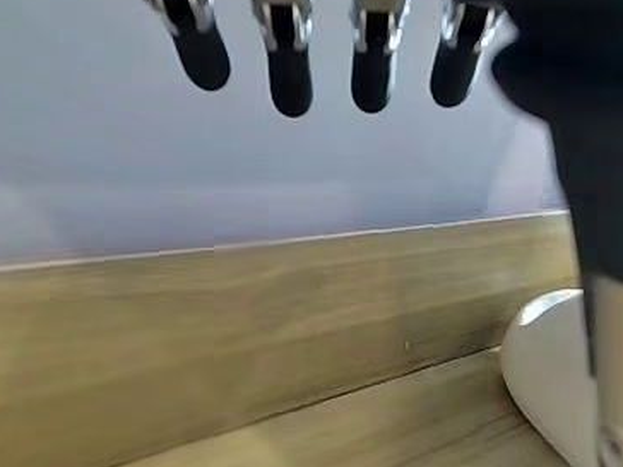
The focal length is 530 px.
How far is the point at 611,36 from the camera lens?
0.051m

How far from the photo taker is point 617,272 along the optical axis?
6.3 centimetres

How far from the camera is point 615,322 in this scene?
0.220ft

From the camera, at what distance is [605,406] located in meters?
0.075

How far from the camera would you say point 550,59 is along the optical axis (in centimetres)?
5.7

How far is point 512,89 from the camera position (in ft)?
0.206

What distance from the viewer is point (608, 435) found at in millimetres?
76

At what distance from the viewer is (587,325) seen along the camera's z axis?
0.074 metres

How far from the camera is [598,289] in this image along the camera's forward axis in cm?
6.8
